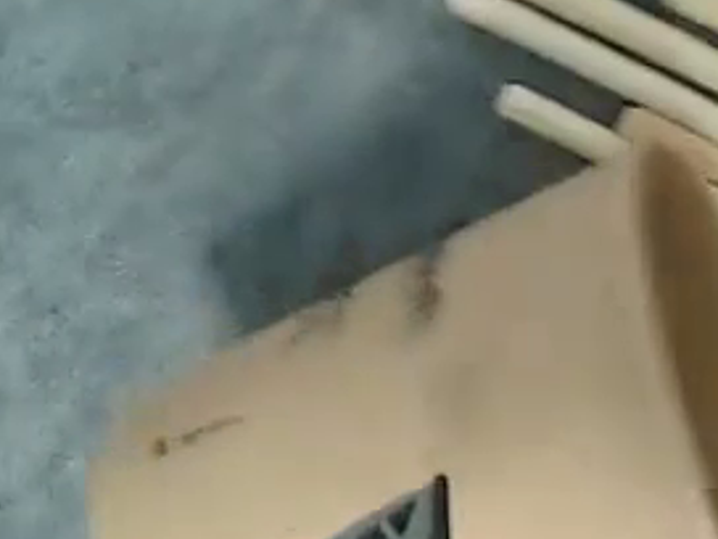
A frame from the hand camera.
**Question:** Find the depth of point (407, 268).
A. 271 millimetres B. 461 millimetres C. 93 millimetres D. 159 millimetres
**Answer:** D

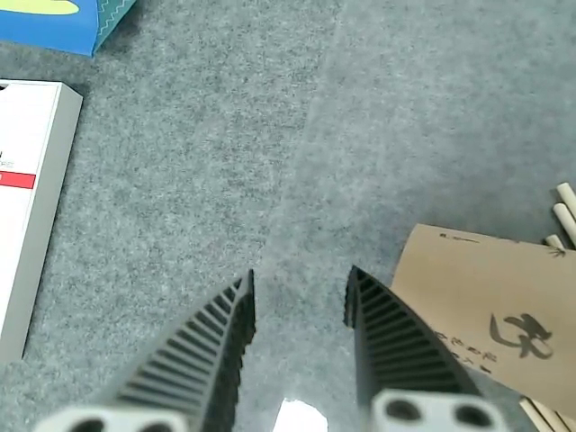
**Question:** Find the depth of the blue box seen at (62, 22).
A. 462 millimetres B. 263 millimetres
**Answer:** B

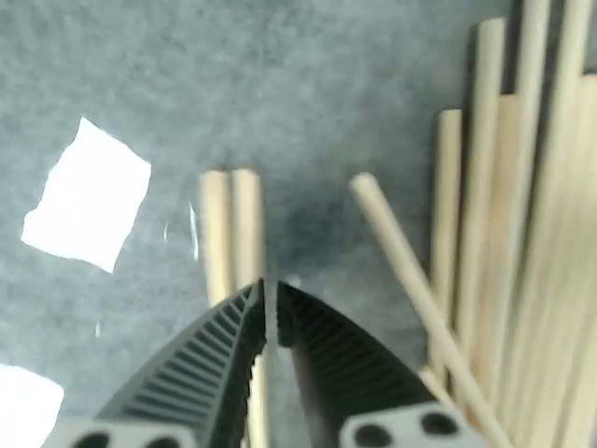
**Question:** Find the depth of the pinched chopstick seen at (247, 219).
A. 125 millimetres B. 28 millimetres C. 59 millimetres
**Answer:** A

